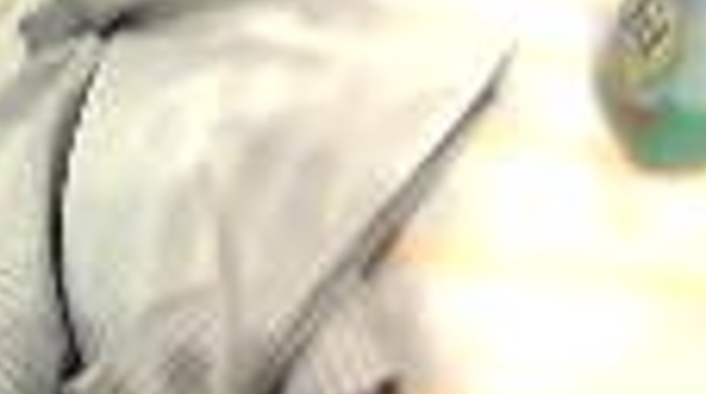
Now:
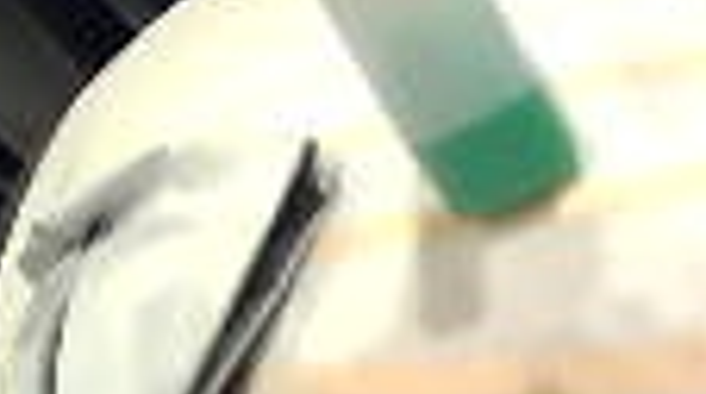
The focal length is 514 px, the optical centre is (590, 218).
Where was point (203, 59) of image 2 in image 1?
out of view
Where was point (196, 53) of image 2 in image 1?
out of view
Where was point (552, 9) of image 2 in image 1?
hidden
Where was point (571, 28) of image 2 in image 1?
hidden
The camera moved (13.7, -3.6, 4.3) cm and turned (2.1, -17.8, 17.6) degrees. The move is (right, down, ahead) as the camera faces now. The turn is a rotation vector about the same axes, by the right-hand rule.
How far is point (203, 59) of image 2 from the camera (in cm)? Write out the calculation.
Match in image 1: out of view, so can't triangulate
Depth ≈ 35.6 cm
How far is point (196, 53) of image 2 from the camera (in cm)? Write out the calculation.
Match in image 1: out of view, so can't triangulate
Depth ≈ 37.0 cm
